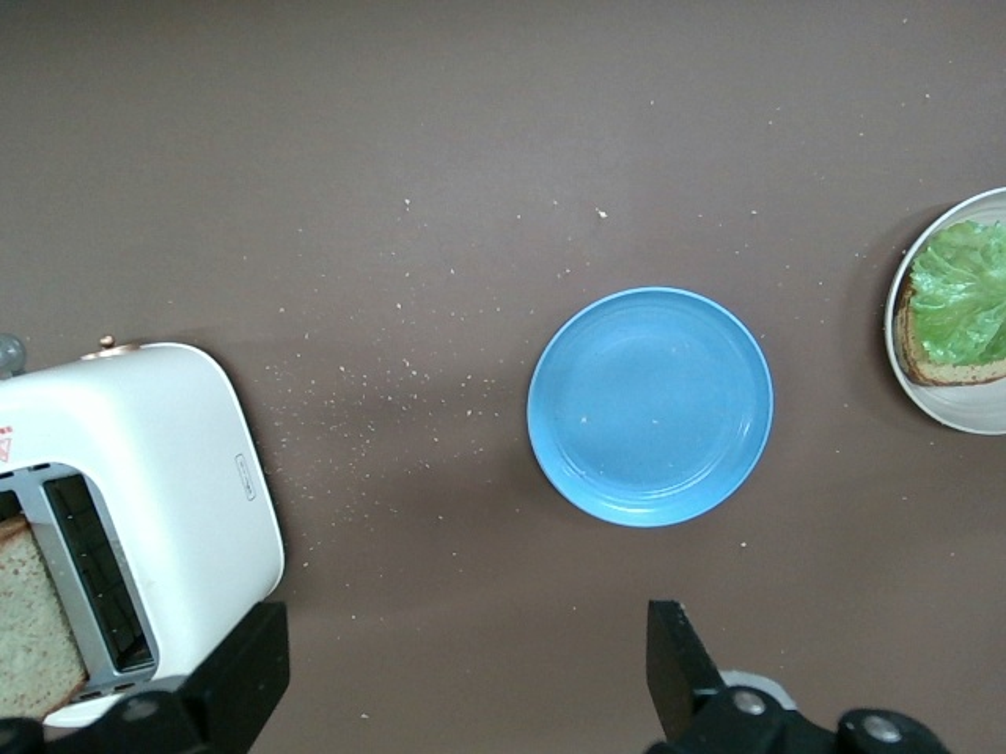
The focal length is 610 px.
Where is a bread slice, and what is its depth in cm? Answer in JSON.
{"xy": [43, 671], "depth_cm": 34.9}
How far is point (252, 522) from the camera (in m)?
0.468
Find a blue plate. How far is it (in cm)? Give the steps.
Pixel: (651, 396)
Opposite edges: (528, 406), (772, 406)
Size in pixels = 772 - 528 = 244 px
Actual size ≈ 19.8 cm
Depth = focal length * actual size / size in pixels = 610 * 19.8 / 244 = 49.5 cm
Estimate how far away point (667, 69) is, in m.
0.468
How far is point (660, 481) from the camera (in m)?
0.517
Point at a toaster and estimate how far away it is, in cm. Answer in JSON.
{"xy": [131, 470], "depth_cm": 35.4}
